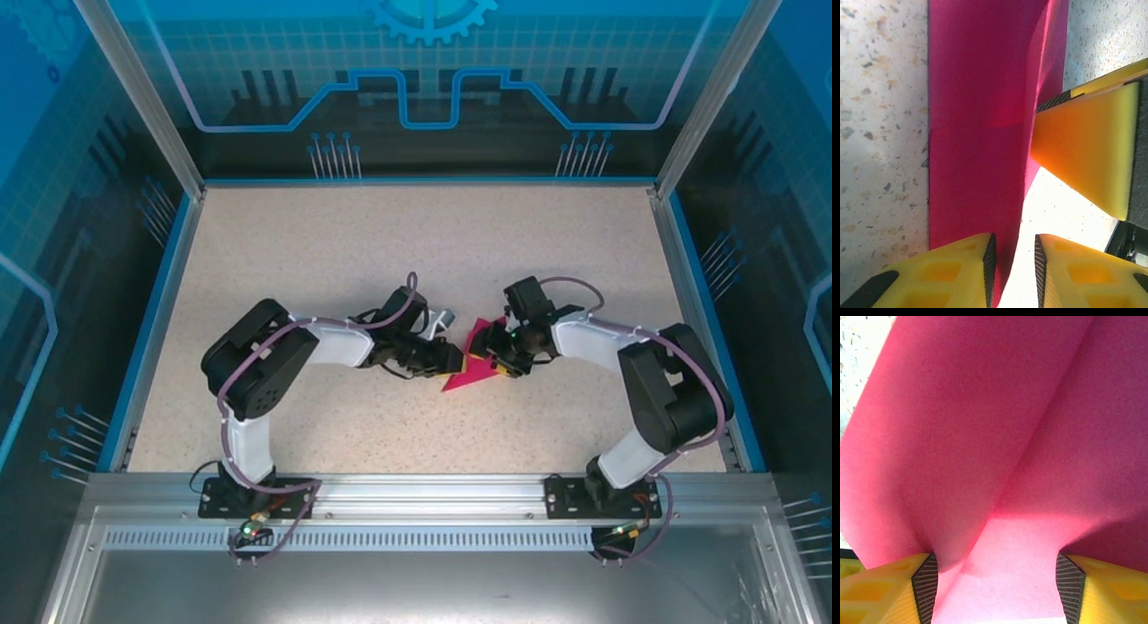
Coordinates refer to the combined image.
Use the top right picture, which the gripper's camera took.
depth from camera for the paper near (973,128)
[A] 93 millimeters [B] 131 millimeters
A
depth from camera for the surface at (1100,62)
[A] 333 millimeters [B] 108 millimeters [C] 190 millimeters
C
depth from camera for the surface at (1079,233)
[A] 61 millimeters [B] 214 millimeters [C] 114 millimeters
B
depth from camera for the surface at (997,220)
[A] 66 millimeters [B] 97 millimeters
B
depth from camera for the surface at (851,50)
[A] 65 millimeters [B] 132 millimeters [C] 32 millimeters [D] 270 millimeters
A
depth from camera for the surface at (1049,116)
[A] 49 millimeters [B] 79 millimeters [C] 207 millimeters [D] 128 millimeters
B
